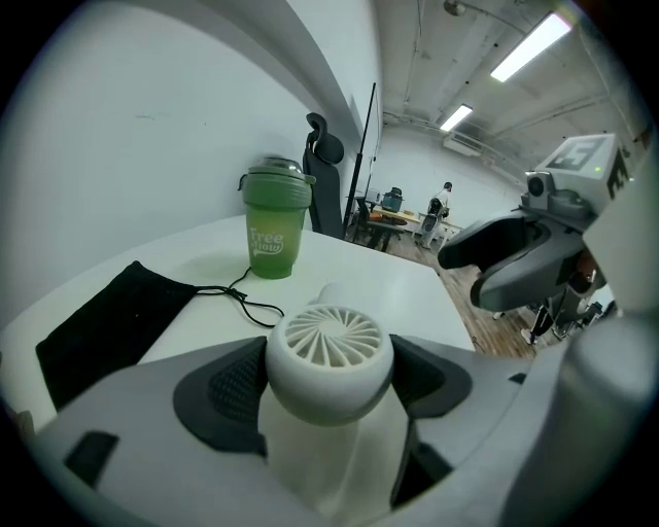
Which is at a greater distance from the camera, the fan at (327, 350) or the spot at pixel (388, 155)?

The farther one is the spot at pixel (388, 155).

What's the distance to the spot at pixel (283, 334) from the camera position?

Depth: 0.087 meters.

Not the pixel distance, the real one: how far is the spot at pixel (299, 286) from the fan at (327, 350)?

It's about 0.134 meters.

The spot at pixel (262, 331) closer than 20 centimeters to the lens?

yes

